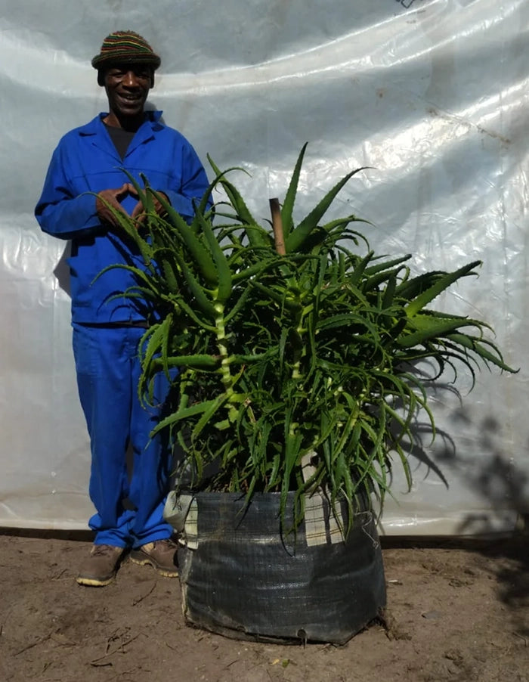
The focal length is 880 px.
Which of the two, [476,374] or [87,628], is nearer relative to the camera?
[87,628]

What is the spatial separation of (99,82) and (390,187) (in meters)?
1.10

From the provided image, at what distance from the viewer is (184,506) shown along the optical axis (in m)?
2.63

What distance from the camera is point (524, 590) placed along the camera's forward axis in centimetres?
292

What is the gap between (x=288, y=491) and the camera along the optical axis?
2.45m

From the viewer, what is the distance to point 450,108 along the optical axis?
125 inches

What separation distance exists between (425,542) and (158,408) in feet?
3.89

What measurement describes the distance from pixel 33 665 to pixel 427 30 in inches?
97.3

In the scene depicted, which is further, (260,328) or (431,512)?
(431,512)

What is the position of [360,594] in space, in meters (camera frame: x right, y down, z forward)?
(0.28, 0.74, 2.57)

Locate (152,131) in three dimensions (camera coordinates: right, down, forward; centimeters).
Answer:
(-38, -71, 300)

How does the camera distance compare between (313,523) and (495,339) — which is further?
(495,339)

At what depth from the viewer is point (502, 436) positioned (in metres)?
3.23

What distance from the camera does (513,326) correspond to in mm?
3195

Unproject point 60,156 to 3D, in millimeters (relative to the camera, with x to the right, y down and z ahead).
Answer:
(-690, -623, 2980)

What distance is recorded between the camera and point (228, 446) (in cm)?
248

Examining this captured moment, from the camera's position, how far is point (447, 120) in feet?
10.4

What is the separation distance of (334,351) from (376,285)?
26cm

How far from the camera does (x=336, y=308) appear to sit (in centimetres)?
241

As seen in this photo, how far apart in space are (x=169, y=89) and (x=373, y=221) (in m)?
0.90

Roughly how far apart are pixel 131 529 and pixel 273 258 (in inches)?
49.3
